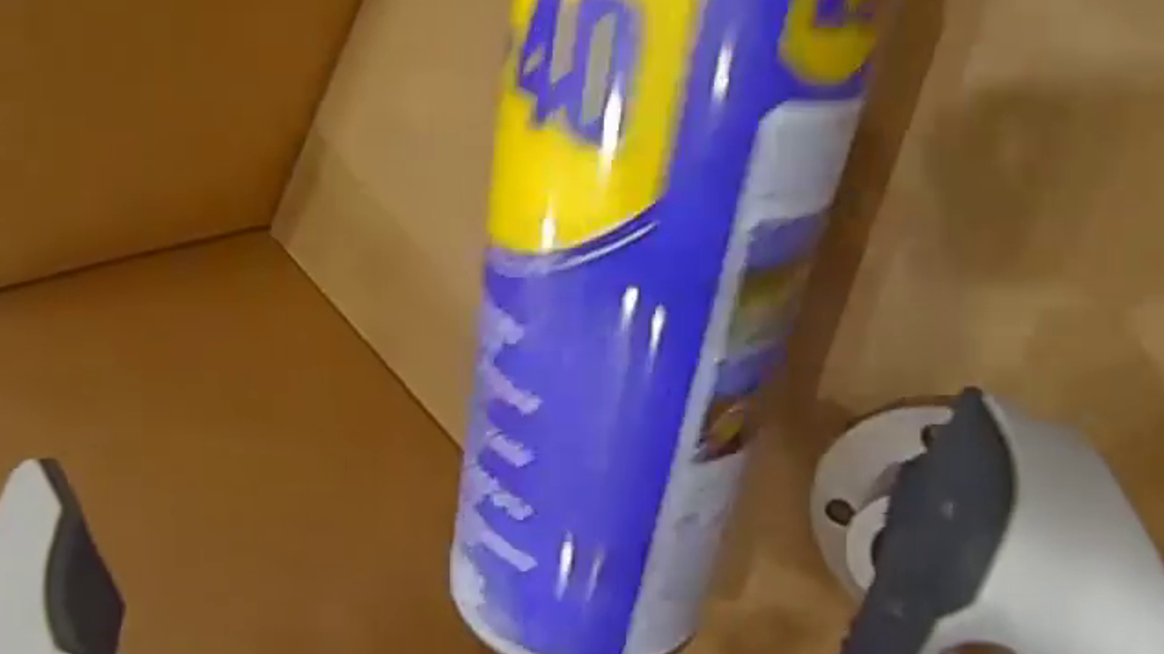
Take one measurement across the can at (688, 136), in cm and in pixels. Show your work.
True size ≈ 5.8 cm
Opposite edges: (503, 76), (837, 185)
Apparent size = sqrt((837 - 503)^2 + (185 - 76)^2) = 351 px
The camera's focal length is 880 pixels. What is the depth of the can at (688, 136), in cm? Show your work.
Depth = focal length * true size / apparent size = 880 * 5.8 / 351 = 14.5 cm
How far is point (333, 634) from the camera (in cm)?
22.3
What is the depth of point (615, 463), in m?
0.159
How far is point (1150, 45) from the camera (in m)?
0.145
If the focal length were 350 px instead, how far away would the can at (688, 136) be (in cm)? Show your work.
Depth = focal length * true size / apparent size = 350 * 5.8 / 351 = 5.8 cm
